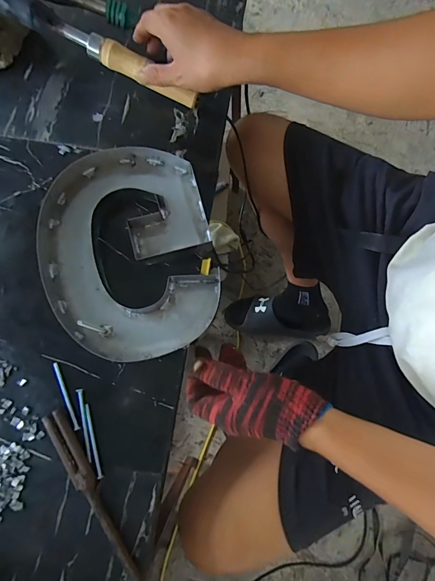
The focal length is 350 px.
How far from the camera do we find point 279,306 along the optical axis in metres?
0.914

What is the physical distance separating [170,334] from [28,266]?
18.4 centimetres

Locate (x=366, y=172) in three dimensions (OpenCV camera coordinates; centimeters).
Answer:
(22.8, -18.0, 51.0)

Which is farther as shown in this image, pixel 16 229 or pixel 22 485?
pixel 16 229

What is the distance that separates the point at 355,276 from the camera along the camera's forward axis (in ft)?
1.574

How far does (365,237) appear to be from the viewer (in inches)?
18.25

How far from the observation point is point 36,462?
0.385m

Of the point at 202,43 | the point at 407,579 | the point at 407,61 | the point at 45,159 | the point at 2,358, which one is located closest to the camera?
the point at 407,61

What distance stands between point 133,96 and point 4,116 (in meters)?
0.167

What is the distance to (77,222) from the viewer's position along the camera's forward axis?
44.8cm

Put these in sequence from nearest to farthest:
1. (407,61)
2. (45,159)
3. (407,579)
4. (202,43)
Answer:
1. (407,61)
2. (202,43)
3. (45,159)
4. (407,579)

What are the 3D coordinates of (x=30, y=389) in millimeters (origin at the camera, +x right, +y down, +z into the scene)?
(-199, 108, 403)

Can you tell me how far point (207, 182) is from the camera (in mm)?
455

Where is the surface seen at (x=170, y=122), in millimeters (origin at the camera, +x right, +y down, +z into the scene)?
(-59, -225, 477)

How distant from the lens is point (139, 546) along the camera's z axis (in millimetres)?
364

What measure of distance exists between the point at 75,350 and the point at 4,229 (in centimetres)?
17.4

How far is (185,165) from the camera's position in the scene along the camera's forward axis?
0.455 metres

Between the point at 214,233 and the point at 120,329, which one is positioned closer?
the point at 120,329

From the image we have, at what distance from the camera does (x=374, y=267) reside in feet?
1.498

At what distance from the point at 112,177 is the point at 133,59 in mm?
146

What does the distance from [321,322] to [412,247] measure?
0.490 m

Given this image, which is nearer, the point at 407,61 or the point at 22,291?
the point at 407,61

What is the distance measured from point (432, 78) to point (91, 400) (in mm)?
482
